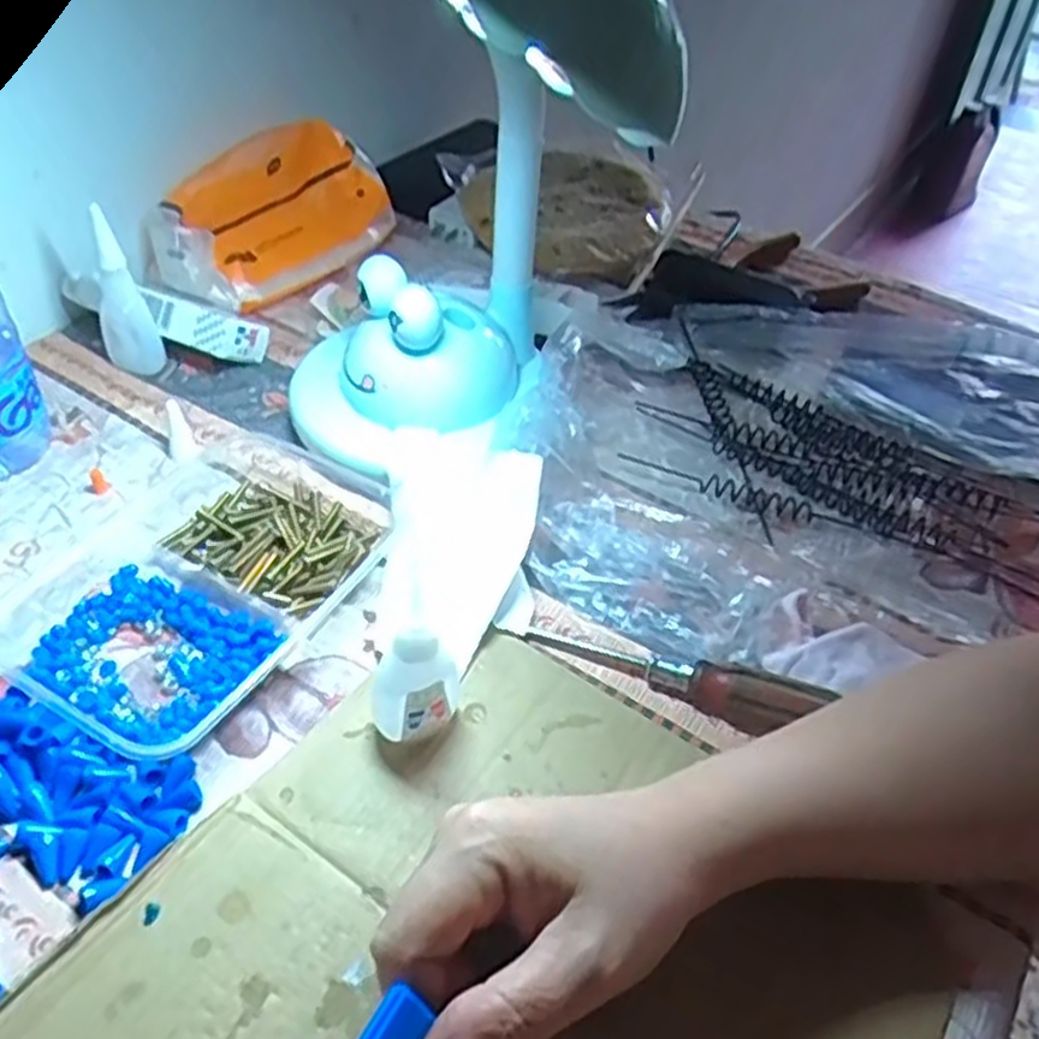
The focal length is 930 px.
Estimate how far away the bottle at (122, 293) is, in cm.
52.3
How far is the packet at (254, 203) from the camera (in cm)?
61.9
